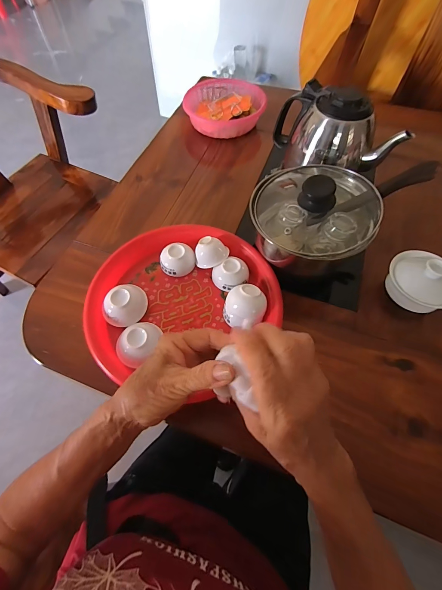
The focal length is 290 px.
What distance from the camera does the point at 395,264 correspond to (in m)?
0.400

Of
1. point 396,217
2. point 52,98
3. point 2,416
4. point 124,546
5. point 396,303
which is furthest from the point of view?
point 2,416

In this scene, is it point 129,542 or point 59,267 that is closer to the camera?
point 129,542

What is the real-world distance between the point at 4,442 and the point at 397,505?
1.164 meters

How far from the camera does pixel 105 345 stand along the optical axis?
14.41 inches

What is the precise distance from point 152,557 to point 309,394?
0.775ft

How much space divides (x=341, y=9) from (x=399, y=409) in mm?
1508

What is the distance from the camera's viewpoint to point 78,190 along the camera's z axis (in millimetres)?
1031

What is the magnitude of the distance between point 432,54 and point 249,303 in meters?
1.287

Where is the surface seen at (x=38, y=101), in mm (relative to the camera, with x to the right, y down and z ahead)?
(-584, -622, 862)

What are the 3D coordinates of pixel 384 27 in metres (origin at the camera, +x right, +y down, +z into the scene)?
(0.640, -1.062, 1.153)

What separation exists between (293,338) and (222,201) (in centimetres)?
35.3

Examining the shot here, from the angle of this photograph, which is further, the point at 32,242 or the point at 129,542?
the point at 32,242

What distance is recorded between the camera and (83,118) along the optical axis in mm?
1756

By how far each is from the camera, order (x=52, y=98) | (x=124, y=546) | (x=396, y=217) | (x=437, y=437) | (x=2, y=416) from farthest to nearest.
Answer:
(x=2, y=416), (x=52, y=98), (x=396, y=217), (x=437, y=437), (x=124, y=546)

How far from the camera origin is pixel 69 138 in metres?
1.798

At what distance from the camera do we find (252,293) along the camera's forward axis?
377 mm

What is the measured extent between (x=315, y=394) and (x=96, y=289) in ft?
0.983

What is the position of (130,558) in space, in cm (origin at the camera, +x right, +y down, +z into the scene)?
(-8.8, 25.0, 28.6)

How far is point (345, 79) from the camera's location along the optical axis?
118.7cm

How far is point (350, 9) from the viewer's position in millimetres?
1129

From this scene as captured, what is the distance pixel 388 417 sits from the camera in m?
0.354

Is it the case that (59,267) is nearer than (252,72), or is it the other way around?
(59,267)
